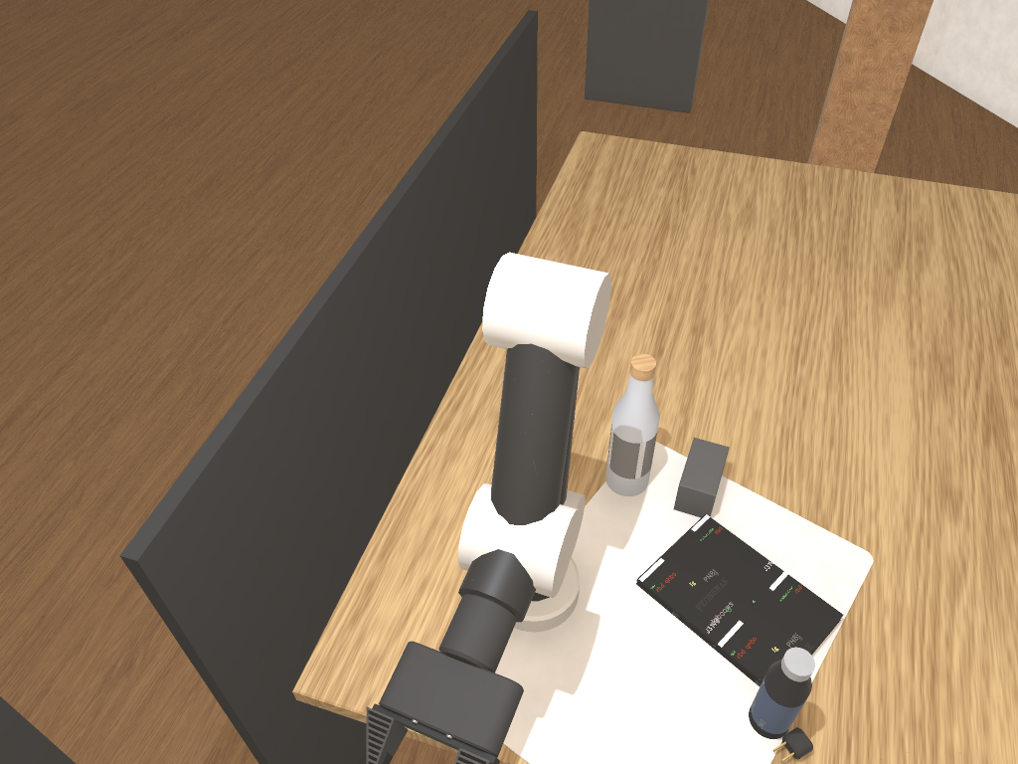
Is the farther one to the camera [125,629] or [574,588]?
[125,629]

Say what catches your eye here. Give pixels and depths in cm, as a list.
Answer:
- block [701, 477]: 107.6 cm
- plug [796, 744]: 87.7 cm

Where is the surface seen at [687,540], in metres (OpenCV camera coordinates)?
(0.232, 0.206, 1.060)

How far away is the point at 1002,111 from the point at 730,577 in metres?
3.340

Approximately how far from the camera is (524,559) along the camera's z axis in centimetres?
74.3

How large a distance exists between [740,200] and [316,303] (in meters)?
0.949

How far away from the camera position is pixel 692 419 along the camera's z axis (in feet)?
4.021

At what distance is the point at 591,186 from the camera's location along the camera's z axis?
5.470 feet

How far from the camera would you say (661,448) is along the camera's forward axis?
118.5 centimetres

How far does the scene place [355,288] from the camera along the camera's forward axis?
1.125 m

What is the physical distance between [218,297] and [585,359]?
2300mm

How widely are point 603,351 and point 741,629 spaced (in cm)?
51.1

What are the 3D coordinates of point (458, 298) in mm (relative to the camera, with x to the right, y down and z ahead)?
(-97, -161, 1578)

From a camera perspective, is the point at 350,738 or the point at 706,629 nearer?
the point at 706,629

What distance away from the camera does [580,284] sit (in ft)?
2.273

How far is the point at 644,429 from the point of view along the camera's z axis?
1.027 metres

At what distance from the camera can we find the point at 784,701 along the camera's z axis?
830 mm

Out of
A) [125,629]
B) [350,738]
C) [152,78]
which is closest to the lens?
[350,738]
